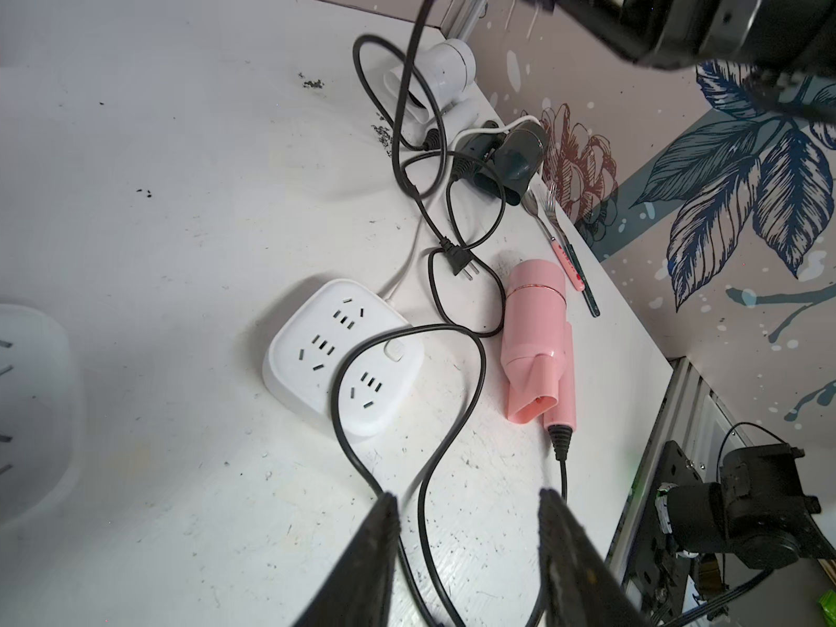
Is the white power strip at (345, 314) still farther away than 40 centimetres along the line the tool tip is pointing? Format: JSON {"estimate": false}
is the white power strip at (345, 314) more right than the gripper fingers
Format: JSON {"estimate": false}
